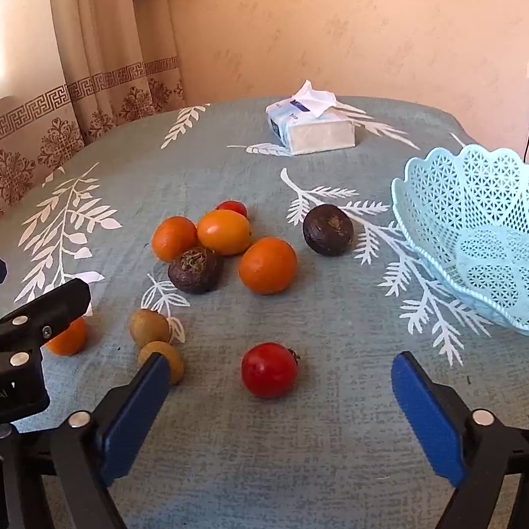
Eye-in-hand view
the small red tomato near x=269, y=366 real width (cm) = 2.8
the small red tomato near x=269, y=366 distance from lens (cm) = 14.6
